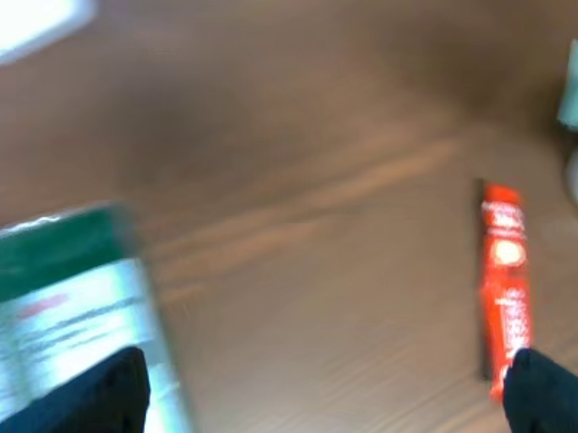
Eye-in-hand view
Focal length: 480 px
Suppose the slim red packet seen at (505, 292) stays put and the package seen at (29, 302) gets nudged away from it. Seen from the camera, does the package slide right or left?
left
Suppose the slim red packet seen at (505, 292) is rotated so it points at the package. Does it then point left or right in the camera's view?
left
